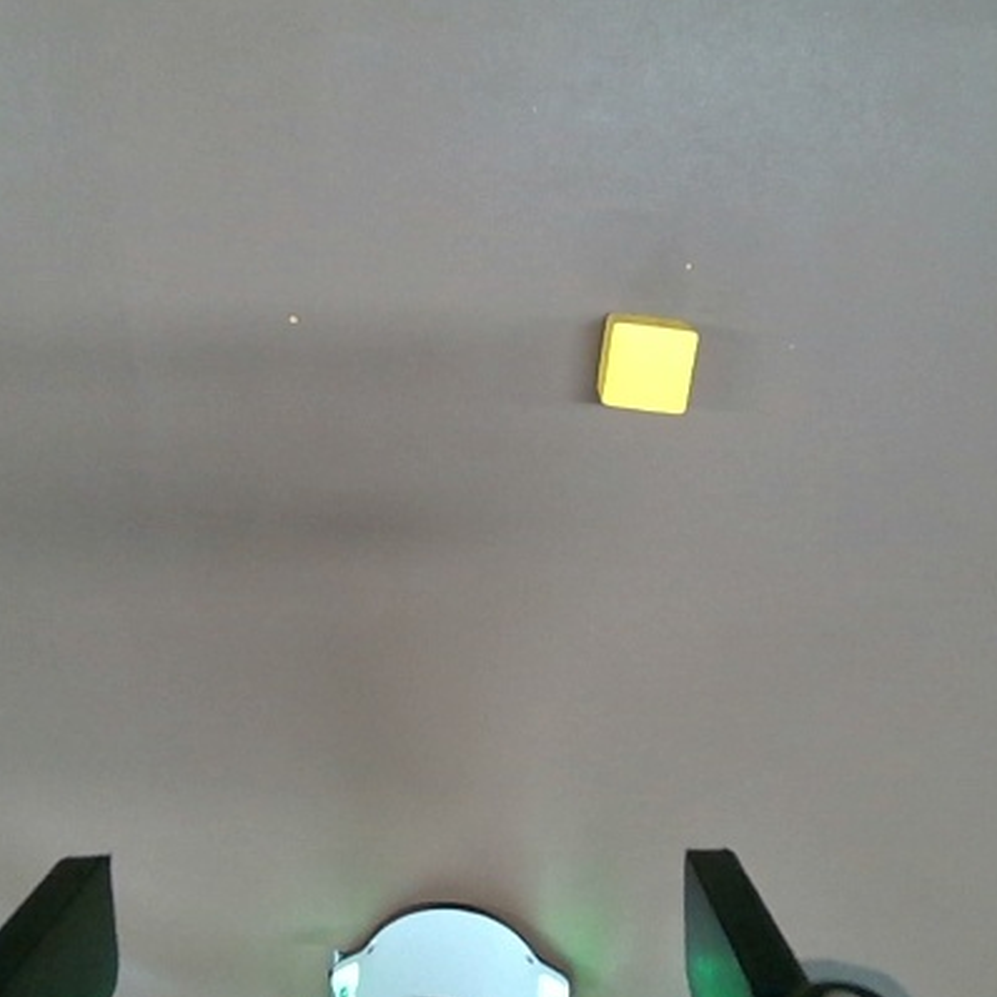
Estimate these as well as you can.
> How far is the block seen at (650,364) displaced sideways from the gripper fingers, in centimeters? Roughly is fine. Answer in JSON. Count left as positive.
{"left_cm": -12}
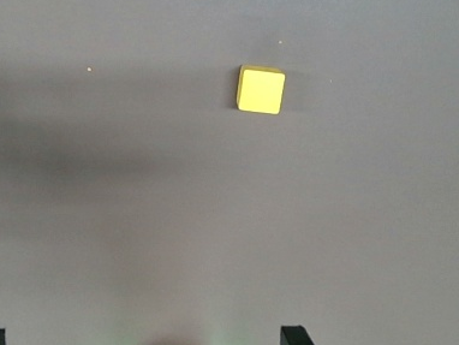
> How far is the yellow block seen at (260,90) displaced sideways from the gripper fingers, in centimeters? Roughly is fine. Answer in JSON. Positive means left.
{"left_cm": -12}
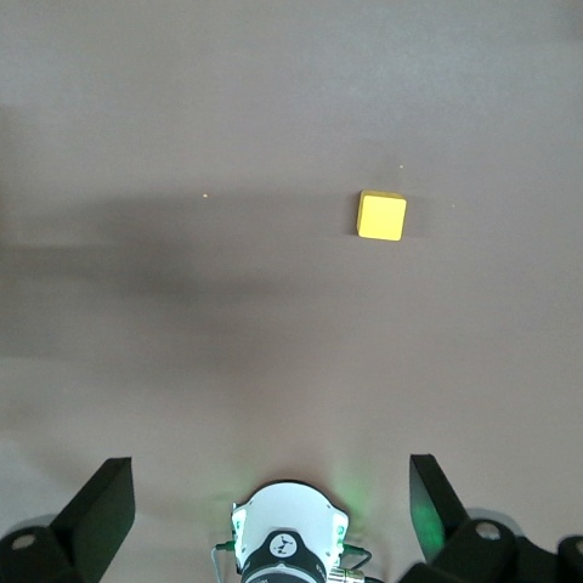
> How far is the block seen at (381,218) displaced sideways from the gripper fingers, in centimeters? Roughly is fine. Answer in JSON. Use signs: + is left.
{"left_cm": -11}
